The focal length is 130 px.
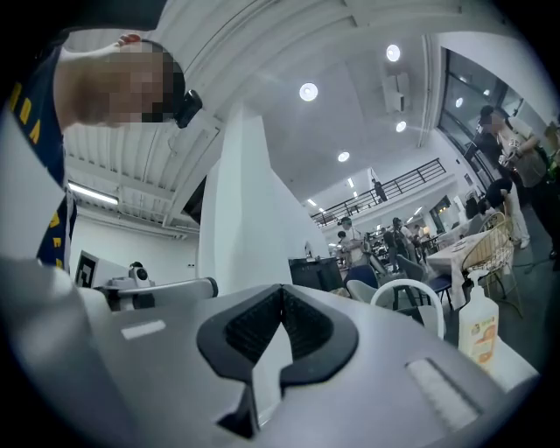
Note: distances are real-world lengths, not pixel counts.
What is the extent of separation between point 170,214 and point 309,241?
3.141 m

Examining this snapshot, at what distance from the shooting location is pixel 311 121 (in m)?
3.509

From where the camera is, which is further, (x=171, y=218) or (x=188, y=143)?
(x=171, y=218)

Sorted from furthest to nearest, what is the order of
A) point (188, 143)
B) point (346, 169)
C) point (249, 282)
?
1. point (346, 169)
2. point (188, 143)
3. point (249, 282)

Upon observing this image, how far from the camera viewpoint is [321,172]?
5.516 m

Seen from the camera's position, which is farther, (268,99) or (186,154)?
(186,154)

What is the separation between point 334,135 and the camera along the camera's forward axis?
4.011 metres

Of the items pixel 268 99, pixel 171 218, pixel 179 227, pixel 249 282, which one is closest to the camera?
pixel 249 282

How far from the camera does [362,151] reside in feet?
15.463

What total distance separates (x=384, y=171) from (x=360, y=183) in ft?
4.015

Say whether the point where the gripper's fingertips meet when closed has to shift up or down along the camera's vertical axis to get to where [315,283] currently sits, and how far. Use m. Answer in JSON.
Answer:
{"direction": "down", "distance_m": 0.487}

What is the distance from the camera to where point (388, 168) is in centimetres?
478.2

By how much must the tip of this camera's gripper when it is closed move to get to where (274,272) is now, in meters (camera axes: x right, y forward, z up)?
(-0.026, 0.365, -0.143)

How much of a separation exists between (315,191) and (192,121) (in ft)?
18.643

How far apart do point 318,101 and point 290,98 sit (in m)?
0.789

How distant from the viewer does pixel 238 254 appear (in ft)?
1.370

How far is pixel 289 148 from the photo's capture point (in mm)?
4316

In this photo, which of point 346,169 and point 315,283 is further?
point 346,169

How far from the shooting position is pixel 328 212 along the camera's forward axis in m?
6.245

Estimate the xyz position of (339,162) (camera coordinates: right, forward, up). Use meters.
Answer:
(2.361, 5.108, 2.440)

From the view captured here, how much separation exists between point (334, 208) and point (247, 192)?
617.9 centimetres

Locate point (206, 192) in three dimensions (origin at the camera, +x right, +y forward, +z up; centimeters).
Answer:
(-93.9, 146.5, 32.9)

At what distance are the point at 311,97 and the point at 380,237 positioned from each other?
5.605 meters

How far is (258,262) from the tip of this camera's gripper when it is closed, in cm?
34.5

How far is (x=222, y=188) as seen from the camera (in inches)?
24.25

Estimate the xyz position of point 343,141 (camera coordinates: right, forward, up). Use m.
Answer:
(2.239, 4.262, 2.929)

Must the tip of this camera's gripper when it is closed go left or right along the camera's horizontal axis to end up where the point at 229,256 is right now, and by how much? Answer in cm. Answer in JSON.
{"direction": "left", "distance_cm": 18.5}
